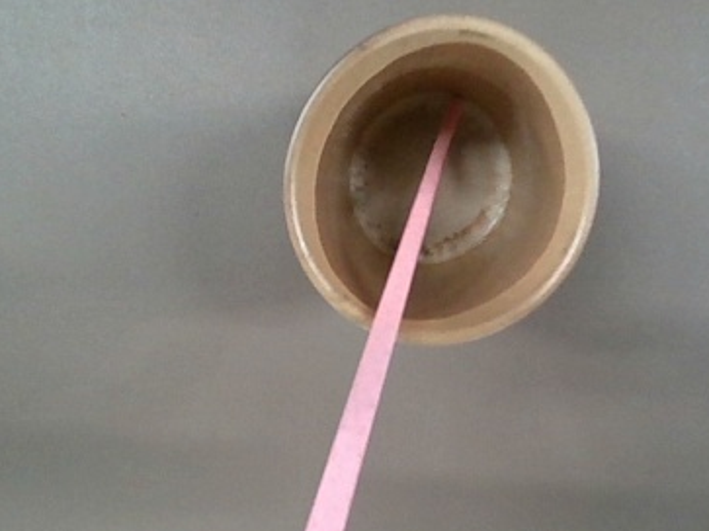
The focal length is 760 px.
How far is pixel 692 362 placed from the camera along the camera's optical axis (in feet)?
1.050

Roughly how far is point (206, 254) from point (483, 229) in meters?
0.118

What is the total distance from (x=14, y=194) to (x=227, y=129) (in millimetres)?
96

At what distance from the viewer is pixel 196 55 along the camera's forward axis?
32.0cm

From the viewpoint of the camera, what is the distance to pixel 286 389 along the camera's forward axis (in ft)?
1.095

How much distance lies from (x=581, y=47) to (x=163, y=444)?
24.7 centimetres

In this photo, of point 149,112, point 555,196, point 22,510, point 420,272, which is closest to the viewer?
point 555,196

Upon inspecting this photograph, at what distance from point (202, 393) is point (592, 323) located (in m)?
0.174

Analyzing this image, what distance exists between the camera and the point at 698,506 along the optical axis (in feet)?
1.073

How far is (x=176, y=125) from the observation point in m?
0.324

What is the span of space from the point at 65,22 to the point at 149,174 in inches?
2.67

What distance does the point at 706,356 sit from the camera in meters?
0.320

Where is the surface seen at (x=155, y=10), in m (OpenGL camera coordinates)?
(-0.080, 0.102, -0.319)

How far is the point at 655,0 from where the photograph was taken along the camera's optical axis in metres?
0.306

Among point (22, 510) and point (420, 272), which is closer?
point (420, 272)

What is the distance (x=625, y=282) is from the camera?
318 mm

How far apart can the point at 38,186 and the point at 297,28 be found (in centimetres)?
12.8

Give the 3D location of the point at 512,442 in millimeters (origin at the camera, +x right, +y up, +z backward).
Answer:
(71, -79, -329)

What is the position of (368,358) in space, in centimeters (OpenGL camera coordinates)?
(0.3, -2.3, -18.5)

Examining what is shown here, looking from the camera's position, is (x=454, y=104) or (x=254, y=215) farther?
(x=254, y=215)

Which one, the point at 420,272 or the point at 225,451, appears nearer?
the point at 420,272

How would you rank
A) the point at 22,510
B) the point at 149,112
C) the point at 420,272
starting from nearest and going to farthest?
1. the point at 420,272
2. the point at 149,112
3. the point at 22,510

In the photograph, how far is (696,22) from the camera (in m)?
0.305
